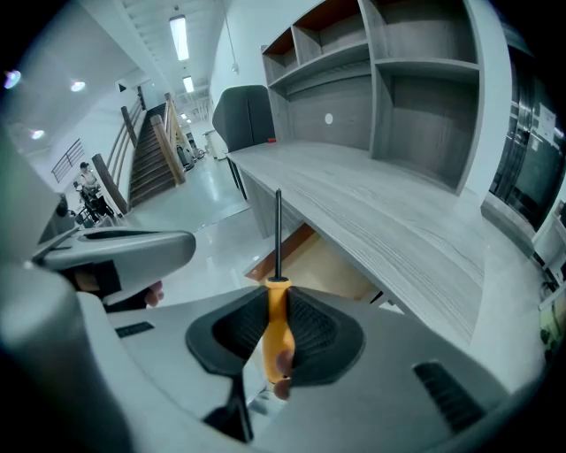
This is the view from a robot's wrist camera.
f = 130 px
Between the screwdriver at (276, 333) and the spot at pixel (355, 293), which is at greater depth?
spot at pixel (355, 293)
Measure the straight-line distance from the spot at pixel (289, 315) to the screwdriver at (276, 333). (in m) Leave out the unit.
0.02
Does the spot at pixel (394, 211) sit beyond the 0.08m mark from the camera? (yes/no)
Yes.
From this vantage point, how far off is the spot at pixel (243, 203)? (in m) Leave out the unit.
1.09
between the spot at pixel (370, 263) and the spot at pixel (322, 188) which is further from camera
spot at pixel (322, 188)
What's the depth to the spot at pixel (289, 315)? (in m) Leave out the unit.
0.10
